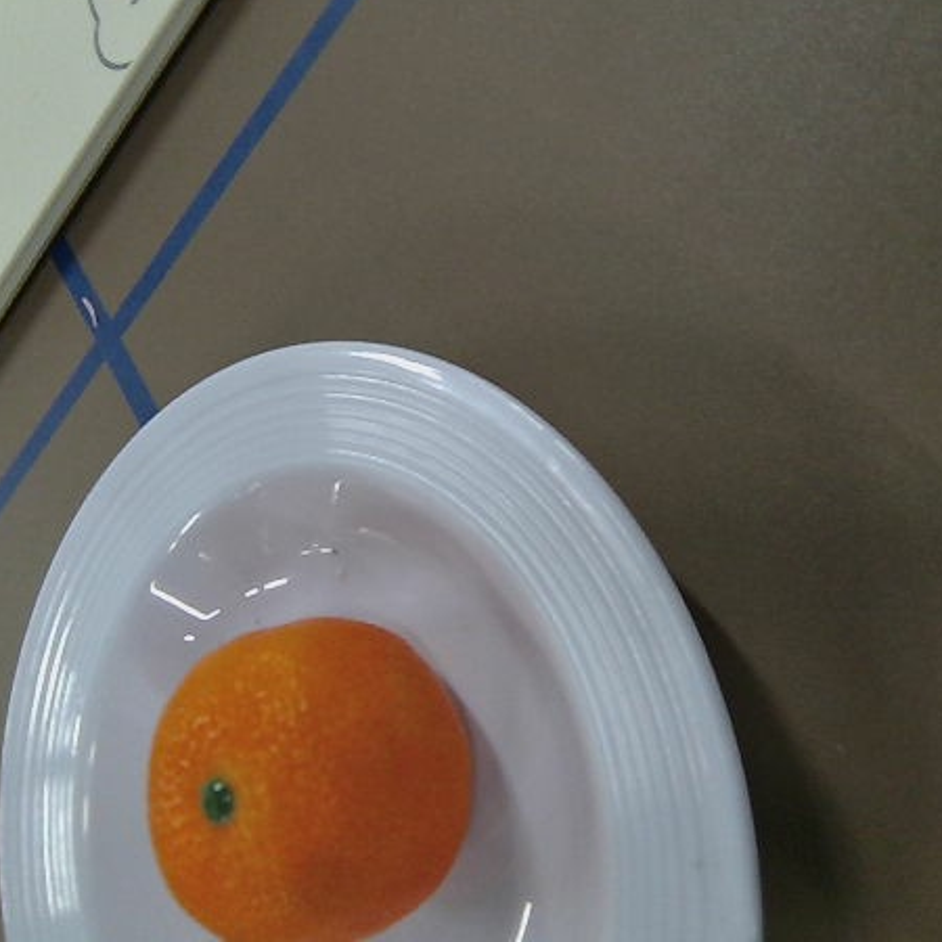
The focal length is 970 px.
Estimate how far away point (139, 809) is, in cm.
26.8
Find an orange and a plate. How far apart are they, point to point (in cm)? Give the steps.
Orange: pixel (310, 758), depth ≈ 18.9 cm
Plate: pixel (352, 480), depth ≈ 22.9 cm
Difference across the image ≈ 5.3 cm
Depth difference = 22.9 − 18.9 = 4.0 cm
Distance = √(difference across the image² + depth difference²) = √(5.3² + 4.0²) = 6.6 cm
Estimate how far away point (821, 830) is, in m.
0.187
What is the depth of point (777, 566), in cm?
19.8
